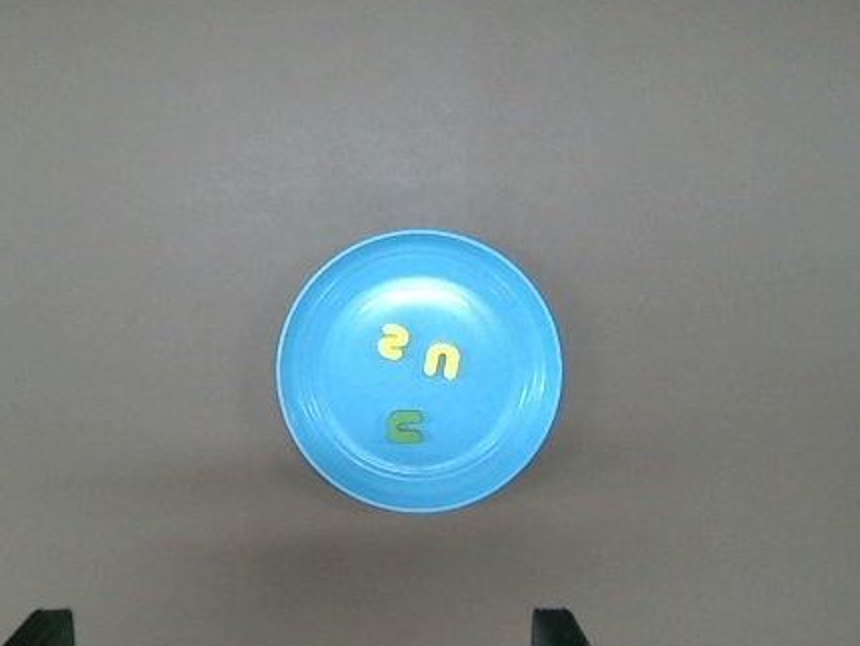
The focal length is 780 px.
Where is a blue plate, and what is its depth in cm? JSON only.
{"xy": [421, 345], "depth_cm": 55.4}
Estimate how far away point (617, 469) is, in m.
0.56
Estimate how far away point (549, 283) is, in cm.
55.7
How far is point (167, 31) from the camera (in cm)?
55.6
